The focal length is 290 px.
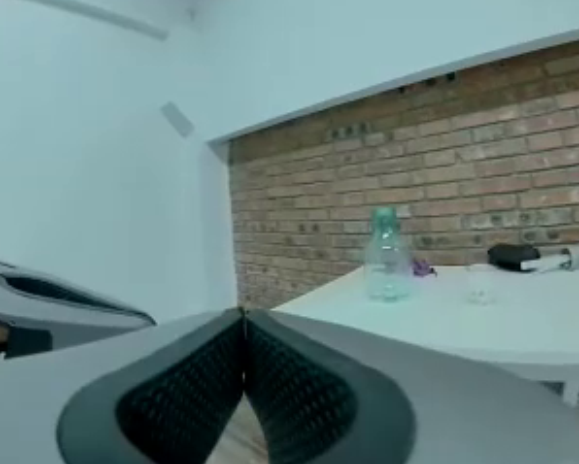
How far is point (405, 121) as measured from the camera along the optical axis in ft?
3.486

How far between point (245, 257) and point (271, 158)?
1.896 ft

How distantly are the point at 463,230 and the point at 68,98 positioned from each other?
1.785 m

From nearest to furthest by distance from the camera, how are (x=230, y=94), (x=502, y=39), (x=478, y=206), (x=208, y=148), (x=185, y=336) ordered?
(x=185, y=336) → (x=502, y=39) → (x=478, y=206) → (x=230, y=94) → (x=208, y=148)

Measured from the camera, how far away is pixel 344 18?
0.983 m

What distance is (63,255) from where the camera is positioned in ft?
3.699

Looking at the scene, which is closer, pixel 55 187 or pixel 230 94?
pixel 55 187

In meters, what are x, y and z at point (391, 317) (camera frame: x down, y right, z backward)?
(0.196, 0.231, -0.675)

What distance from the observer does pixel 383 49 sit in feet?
3.035

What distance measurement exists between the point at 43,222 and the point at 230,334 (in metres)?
1.421

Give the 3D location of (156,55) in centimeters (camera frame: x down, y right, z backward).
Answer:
(-103.1, -77.6, -141.2)

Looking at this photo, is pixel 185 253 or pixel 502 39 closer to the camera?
pixel 502 39

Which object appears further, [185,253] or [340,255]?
[185,253]

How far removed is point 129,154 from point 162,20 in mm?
904

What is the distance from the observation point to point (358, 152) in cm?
120.0

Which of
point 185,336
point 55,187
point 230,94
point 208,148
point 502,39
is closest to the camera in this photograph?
point 185,336

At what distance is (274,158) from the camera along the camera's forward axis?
147.4 centimetres

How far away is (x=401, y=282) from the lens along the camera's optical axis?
2.507 feet

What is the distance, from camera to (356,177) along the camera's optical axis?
121.7 centimetres

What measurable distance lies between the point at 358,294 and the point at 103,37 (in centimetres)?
170.6

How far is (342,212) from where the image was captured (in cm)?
127.7

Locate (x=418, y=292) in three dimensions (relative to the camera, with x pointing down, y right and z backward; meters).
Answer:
(0.172, 0.354, -0.812)

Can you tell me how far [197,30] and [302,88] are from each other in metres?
1.015
